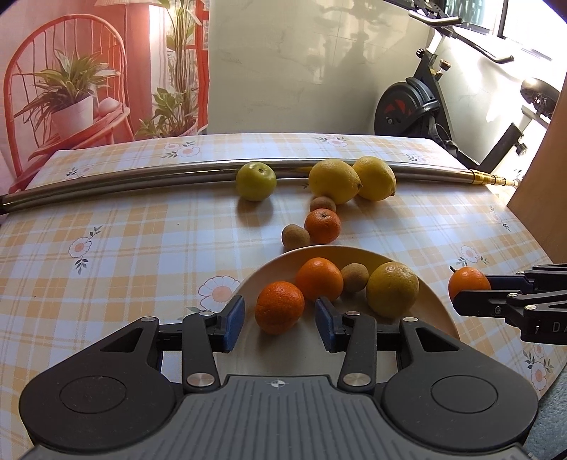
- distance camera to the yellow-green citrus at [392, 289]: 19 cm
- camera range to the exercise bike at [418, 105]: 100 cm
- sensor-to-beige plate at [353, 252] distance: 24 cm
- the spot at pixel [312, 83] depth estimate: 127 cm
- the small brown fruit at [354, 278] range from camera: 22 cm
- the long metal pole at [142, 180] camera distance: 30 cm
